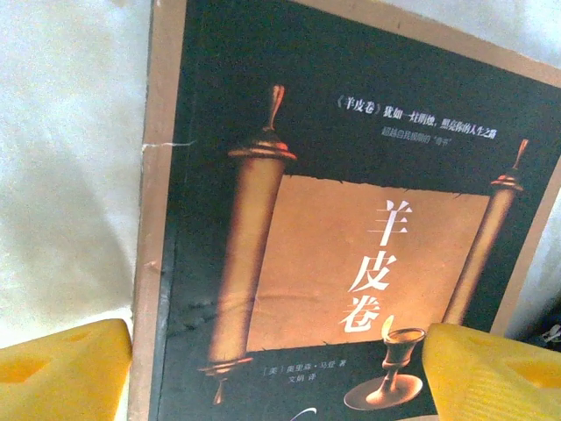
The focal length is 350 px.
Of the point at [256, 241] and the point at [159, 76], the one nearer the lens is the point at [159, 76].
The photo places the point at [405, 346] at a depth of 5.3in.
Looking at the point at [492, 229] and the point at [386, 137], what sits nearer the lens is the point at [386, 137].
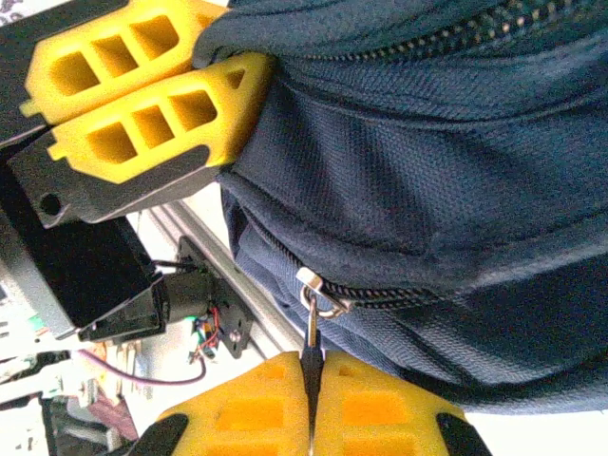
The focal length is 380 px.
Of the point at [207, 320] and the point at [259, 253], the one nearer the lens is the point at [259, 253].
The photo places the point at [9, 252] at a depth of 4.0in.
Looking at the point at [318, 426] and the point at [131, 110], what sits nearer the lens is the point at [318, 426].
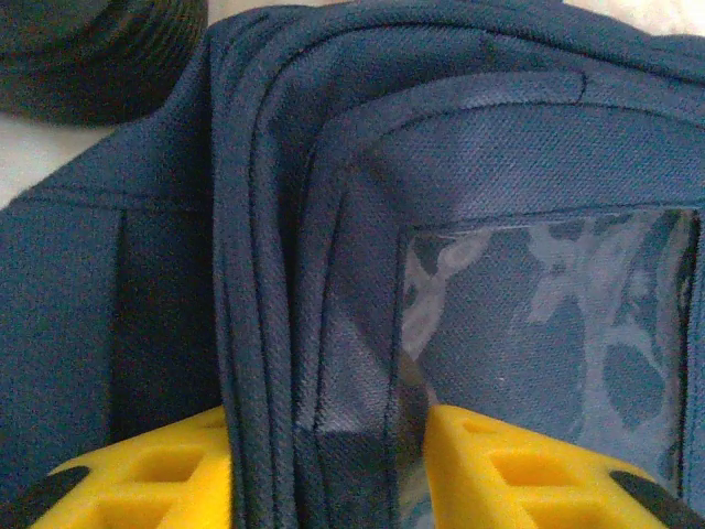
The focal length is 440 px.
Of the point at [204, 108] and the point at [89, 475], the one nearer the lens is the point at [89, 475].
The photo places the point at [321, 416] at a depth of 2.9in.
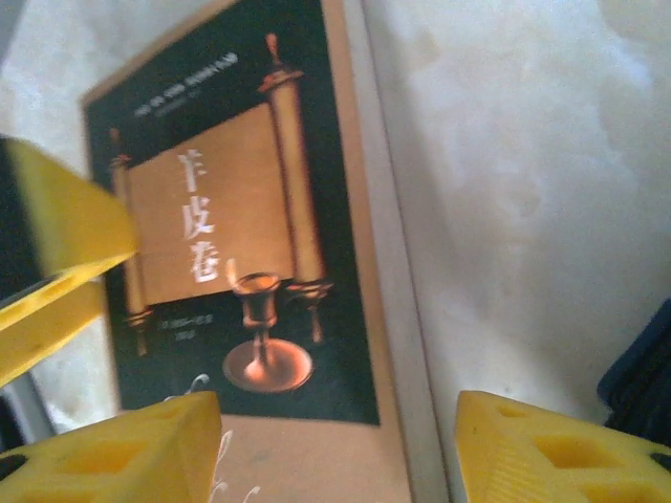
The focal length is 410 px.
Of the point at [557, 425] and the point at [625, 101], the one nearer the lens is the point at [557, 425].
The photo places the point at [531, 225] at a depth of 4.4in.
